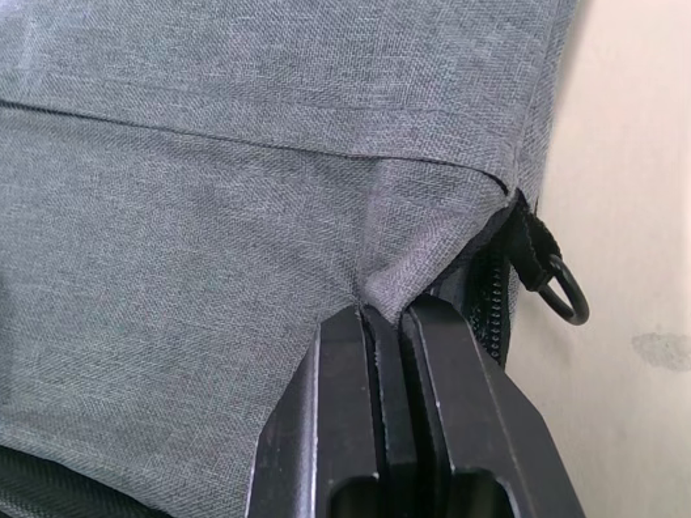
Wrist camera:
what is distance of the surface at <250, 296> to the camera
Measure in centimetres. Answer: 10.3
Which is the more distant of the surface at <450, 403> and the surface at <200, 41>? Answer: surface at <200, 41>
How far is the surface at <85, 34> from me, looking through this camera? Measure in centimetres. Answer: 12.6
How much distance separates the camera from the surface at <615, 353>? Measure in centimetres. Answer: 11.6
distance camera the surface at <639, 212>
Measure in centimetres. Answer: 12.8
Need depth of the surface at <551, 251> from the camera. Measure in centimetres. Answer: 9.7
